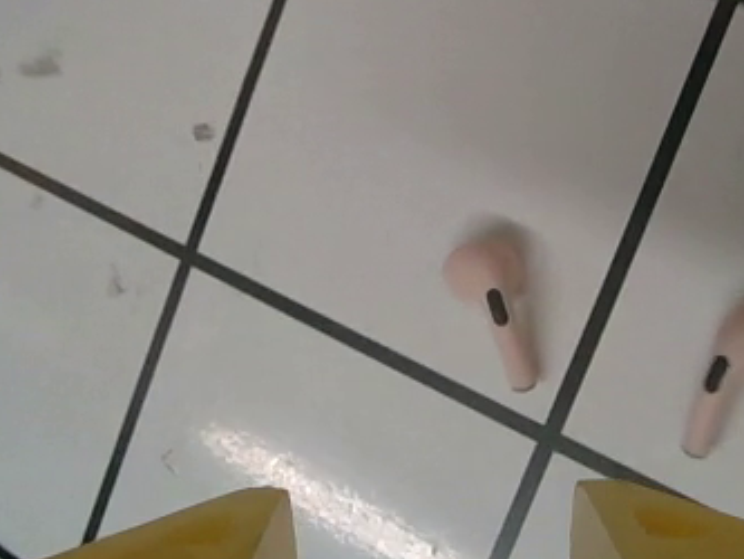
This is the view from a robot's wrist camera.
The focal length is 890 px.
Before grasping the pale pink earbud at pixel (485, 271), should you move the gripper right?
yes

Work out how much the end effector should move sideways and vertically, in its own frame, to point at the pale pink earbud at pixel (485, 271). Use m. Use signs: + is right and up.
0.013, -0.024

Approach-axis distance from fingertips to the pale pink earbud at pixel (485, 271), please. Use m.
0.094

